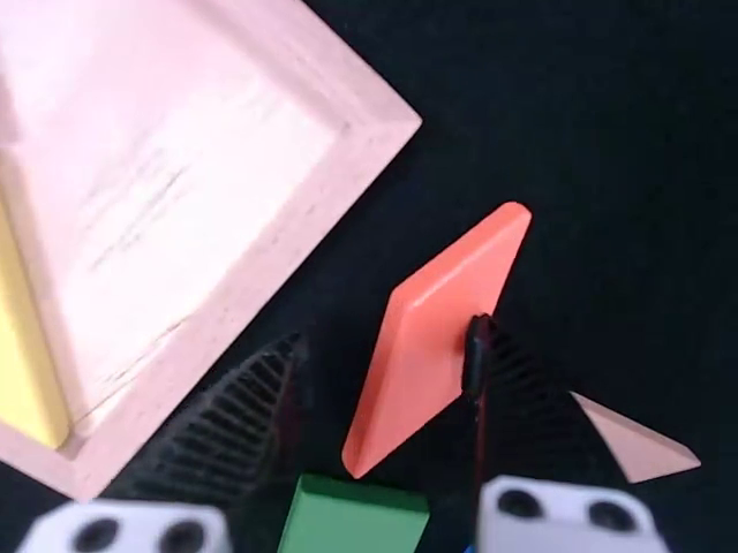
Can you tell how far the spot at (654, 273) is from the camera?
12.4 centimeters.
Which of the spot at (584, 317) and the spot at (272, 442) is at the front, depth-wise?
The spot at (272, 442).
Estimate how far from the lens the spot at (570, 287) is.
12.4 centimeters.
The spot at (93, 323) — depth?
11.8 centimeters.
